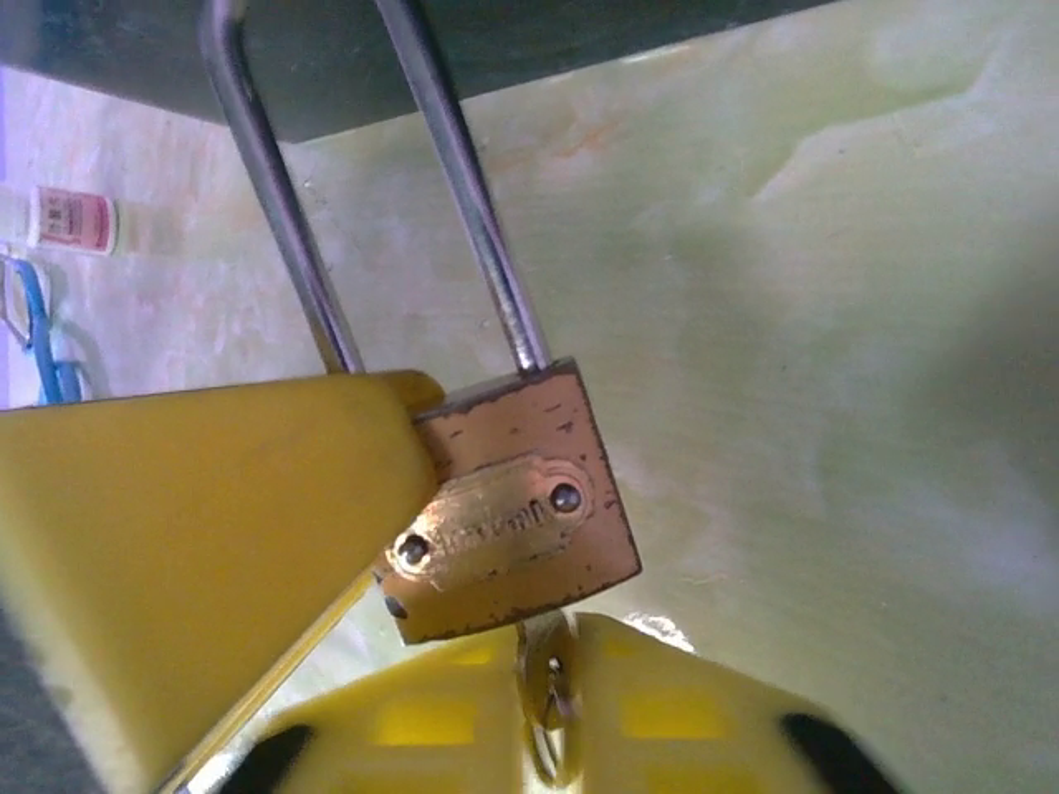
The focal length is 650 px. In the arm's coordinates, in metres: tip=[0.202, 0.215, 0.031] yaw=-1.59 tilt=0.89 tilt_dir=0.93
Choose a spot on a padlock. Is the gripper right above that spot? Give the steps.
Padlock: at (518, 511)
Where the gripper would land: (626, 620)
Error right in the picture ~ 0.014 m, ignoring height (the point only appears left of the landing spot because of the viewpoint)
Error up in the picture ~ 0.023 m
Picture right, in the arm's axes = (cos(yaw), sin(yaw)) = (cos(-1.59), sin(-1.59)) = (-0.019, -1.000)
Picture up, in the arm's axes = (-sin(yaw), cos(yaw)) = (1.000, -0.019)
Move = error right * picture right + error up * picture up = 0.014 * (-0.019, -1.000) + 0.023 * (1.000, -0.019) = (0.023, -0.014) m
Target = tip + move = (0.202, 0.215) + (0.023, -0.014) = (0.225, 0.201) m
Distance to move = sqrt(0.023**2 + (-0.014)**2) = 0.027 m
Lined up (within 0.02 m)? 0.027 >= 0.02, so no
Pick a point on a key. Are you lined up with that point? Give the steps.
Key: at (543, 683)
Where the gripper would land: (626, 620)
Error right in the picture ~ 0.005 m, ignoring height (the point only appears left of the landing spot because of the viewpoint)
Error up in the picture ~ -0.002 m
Picture right, in the arm's axes = (cos(yaw), sin(yaw)) = (cos(-1.59), sin(-1.59)) = (-0.019, -1.000)
Picture up, in the arm's axes = (-sin(yaw), cos(yaw)) = (1.000, -0.019)
Move = error right * picture right + error up * picture up = 0.005 * (-0.019, -1.000) + (-0.002) * (1.000, -0.019) = (-0.002, -0.005) m
Target = tip + move = (0.202, 0.215) + (-0.002, -0.005) = (0.200, 0.210) m
Distance to move = sqrt((-0.002)**2 + (-0.005)**2) = 0.005 m
Lined up (within 0.02 m)? 0.005 < 0.02, so yes
